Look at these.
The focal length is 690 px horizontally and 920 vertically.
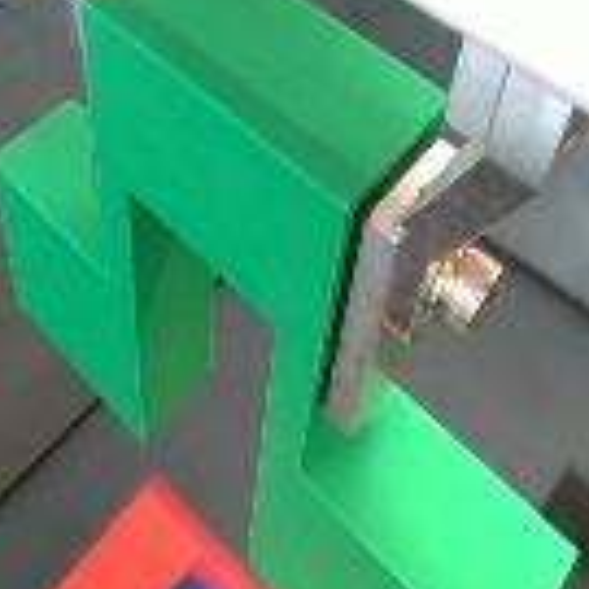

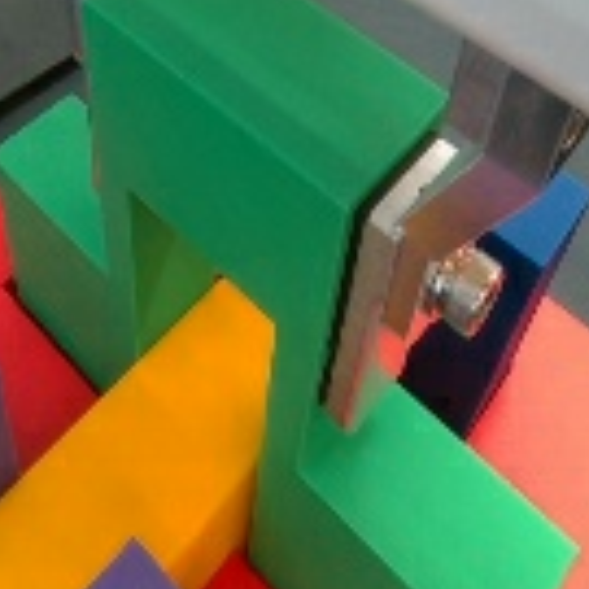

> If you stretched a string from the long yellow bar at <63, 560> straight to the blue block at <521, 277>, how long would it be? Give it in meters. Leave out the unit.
0.120
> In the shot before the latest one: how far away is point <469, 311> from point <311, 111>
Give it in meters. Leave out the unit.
0.038
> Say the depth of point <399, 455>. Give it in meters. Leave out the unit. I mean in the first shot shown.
0.163
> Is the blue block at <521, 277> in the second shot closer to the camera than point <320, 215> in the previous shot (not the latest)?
no
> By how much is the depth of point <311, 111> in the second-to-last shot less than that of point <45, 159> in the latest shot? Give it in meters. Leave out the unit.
0.064
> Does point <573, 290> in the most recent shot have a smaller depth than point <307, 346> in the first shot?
no
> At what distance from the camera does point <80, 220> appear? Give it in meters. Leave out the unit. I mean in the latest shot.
0.180
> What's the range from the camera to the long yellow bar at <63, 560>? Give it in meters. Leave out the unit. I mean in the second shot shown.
0.140
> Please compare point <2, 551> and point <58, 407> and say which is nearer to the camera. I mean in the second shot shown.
point <2, 551>
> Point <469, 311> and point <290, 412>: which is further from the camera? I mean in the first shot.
point <290, 412>
